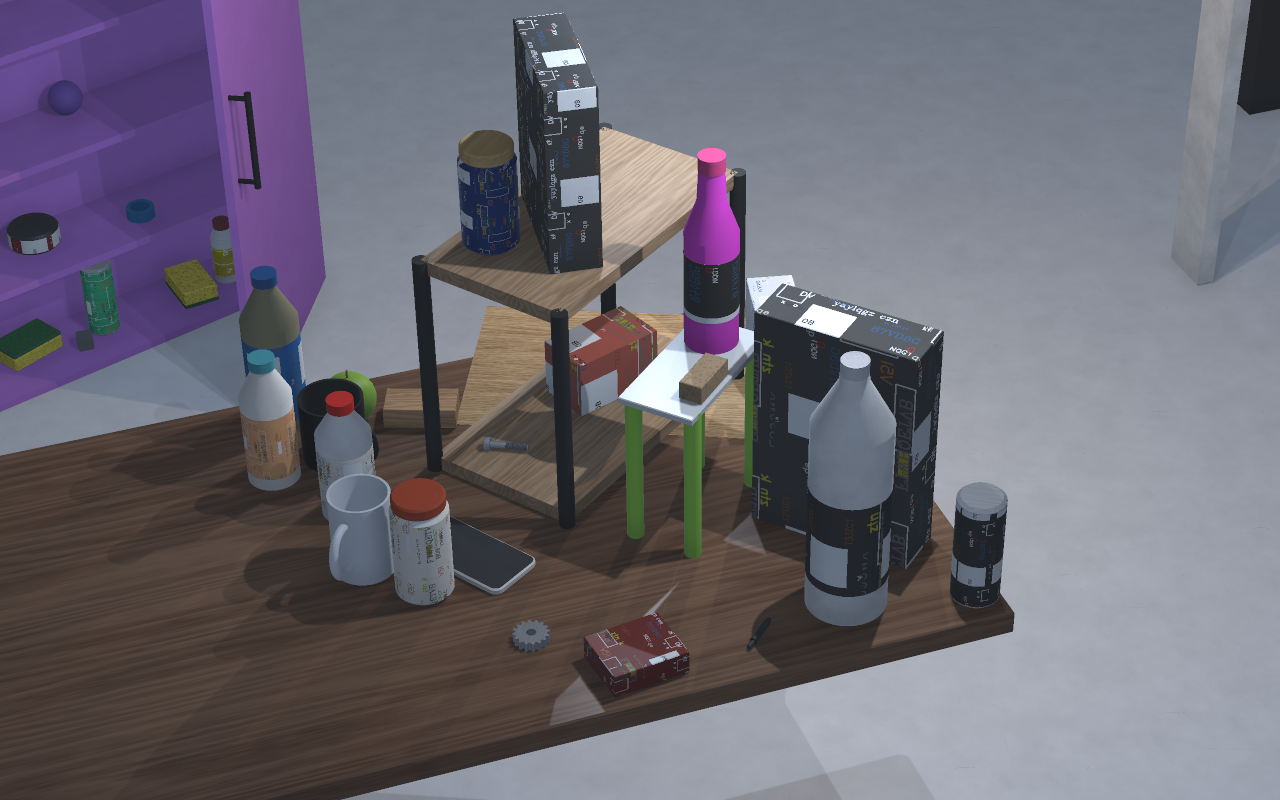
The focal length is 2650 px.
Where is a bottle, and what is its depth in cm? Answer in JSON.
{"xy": [342, 443], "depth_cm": 287.5}
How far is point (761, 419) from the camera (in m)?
2.85
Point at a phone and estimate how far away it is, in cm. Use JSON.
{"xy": [486, 559], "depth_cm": 287.2}
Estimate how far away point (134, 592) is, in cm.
284.8
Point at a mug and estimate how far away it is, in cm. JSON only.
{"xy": [360, 529], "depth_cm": 280.7}
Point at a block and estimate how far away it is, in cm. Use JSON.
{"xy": [410, 408], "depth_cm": 307.0}
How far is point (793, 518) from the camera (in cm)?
290.7
